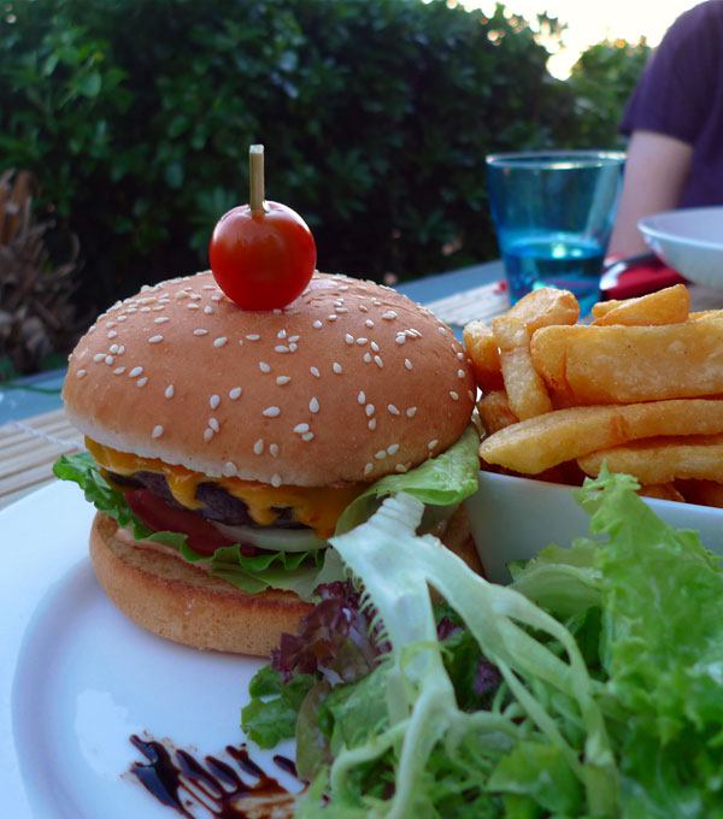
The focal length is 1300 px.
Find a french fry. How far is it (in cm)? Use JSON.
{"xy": [519, 346], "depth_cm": 37.5}
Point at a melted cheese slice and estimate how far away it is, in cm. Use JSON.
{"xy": [250, 493], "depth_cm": 37.4}
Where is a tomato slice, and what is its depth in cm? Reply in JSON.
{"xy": [180, 523], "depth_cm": 39.4}
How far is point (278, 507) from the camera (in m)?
0.378
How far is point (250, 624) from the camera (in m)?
0.373
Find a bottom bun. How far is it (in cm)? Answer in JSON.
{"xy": [206, 596], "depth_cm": 37.7}
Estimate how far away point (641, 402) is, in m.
0.356
